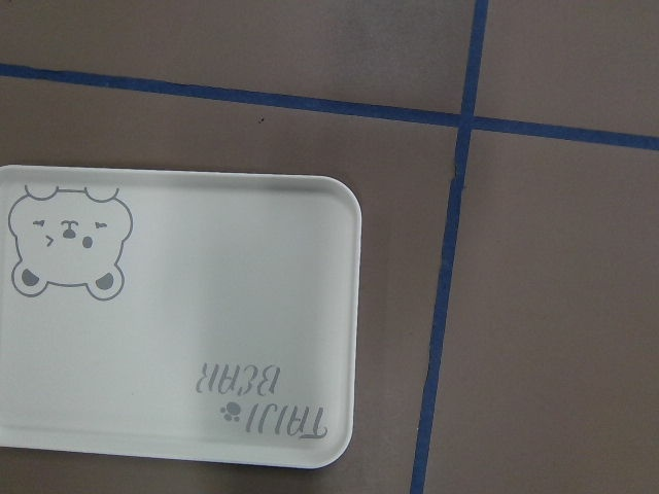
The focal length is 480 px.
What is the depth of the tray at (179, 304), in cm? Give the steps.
Actual size: about 22.6 cm
Edge pixels: (171, 457), (181, 171)
Size in the image = sqrt((181 - 171)^2 + (457 - 171)^2) = 286 px
Depth = focal length * actual size / size in the image = 480 * 22.6 / 286 = 37.9 cm
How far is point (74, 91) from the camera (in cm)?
38.8
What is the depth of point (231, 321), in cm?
37.8
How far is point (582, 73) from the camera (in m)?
0.368
